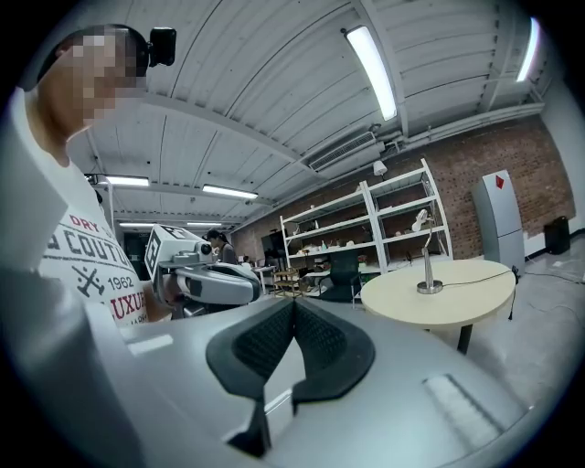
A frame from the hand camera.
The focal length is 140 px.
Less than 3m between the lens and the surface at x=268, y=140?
yes
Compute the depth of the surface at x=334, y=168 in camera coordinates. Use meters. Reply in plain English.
The camera is 2.47m from the surface at x=334, y=168.
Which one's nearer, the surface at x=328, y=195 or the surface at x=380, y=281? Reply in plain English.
The surface at x=380, y=281 is closer.
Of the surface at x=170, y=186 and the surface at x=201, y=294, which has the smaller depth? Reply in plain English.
I'd say the surface at x=201, y=294.
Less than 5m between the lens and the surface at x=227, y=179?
yes
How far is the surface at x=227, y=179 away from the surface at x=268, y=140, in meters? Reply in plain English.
I'd say 1.41m.
